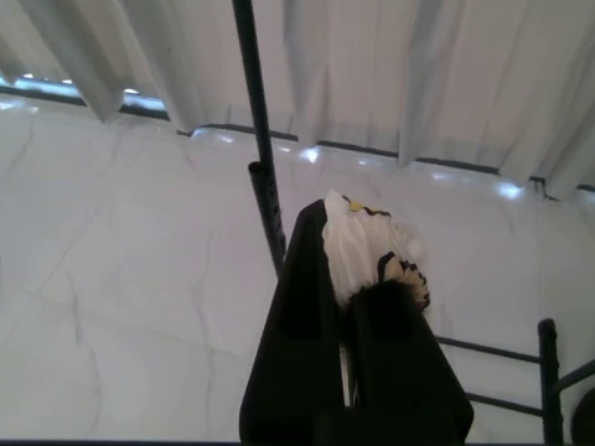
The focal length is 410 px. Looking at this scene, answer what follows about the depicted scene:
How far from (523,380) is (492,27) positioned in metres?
1.003

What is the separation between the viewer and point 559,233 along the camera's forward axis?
1372 millimetres

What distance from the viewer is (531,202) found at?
1.451m

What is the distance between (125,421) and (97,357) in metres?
0.228

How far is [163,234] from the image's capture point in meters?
1.479

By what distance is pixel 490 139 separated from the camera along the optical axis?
4.744ft

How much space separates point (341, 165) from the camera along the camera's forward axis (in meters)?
1.613

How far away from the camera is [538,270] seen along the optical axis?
130.2 cm

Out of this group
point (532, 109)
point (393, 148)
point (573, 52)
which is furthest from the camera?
point (393, 148)

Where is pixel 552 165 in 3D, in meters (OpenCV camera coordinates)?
(0.894, -0.202, 1.399)

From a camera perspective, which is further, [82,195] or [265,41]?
[82,195]

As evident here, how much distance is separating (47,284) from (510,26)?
1.680m

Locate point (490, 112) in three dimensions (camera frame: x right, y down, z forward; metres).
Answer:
(0.656, -0.377, 1.359)

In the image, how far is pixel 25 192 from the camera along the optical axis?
1643 millimetres

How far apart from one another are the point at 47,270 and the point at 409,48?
1439 mm

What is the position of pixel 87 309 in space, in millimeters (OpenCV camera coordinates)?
(-699, 288, 1328)

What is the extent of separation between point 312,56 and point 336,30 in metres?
0.127

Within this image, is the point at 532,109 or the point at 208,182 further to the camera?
the point at 208,182

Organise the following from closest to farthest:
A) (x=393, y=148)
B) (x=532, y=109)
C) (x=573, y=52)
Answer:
(x=573, y=52), (x=532, y=109), (x=393, y=148)

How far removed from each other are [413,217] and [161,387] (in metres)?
0.994

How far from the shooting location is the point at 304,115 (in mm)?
1550

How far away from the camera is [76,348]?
1252 mm

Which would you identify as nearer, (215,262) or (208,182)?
(215,262)
